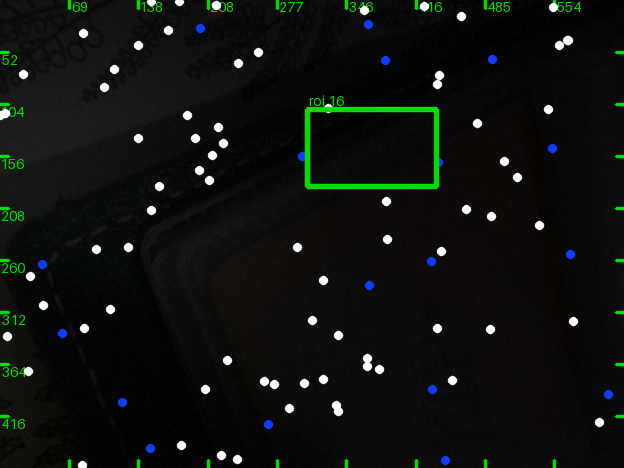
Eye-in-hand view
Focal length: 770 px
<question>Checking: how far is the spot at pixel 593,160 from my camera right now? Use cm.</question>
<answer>Approx. 11 cm.</answer>
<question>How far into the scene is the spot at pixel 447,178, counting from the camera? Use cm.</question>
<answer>Approx. 10 cm.</answer>
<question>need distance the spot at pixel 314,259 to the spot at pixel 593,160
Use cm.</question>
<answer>Approx. 4 cm.</answer>
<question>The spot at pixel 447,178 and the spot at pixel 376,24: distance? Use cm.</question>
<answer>Approx. 2 cm.</answer>
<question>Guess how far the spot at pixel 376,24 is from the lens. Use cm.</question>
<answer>Approx. 10 cm.</answer>
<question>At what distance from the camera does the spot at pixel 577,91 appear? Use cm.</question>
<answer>Approx. 10 cm.</answer>
